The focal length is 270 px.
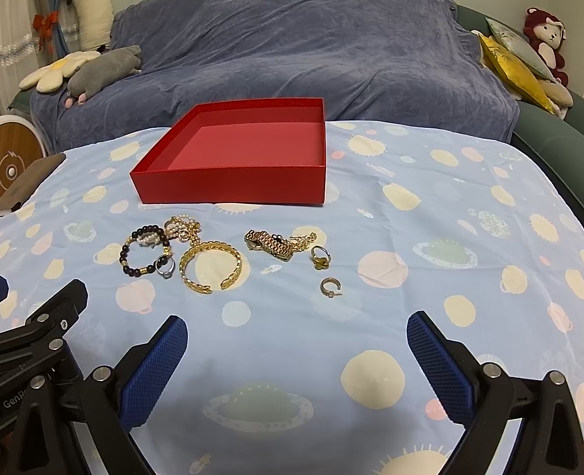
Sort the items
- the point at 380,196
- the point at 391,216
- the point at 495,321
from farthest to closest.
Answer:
1. the point at 380,196
2. the point at 391,216
3. the point at 495,321

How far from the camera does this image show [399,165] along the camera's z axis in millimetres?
367

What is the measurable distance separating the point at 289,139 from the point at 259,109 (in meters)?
0.099

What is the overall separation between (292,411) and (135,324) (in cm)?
15.0

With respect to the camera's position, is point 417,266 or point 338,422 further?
point 417,266

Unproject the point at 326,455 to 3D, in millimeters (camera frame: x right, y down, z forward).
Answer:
(22, 142, 134)

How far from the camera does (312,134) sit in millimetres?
426

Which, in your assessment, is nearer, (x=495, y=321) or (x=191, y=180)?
(x=495, y=321)

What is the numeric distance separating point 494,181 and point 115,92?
1.311 metres

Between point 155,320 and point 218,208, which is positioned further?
point 218,208

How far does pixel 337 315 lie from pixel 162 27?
168.8 centimetres

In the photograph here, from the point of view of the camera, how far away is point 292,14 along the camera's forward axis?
95.7 centimetres

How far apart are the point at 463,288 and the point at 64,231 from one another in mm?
495

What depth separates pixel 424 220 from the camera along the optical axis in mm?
282

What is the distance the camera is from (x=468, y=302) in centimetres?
20.8

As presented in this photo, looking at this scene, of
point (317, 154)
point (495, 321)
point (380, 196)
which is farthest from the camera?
point (317, 154)

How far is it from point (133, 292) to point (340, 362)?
196 millimetres

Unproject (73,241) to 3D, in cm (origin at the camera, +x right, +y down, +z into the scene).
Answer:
(-28.8, 0.5, 27.0)

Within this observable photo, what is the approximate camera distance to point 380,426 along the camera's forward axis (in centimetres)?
14.5

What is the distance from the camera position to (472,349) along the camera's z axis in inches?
6.93

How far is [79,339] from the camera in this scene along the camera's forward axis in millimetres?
181

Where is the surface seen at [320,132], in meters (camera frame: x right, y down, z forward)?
(0.048, -0.177, 0.430)

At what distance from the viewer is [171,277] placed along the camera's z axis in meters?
0.239
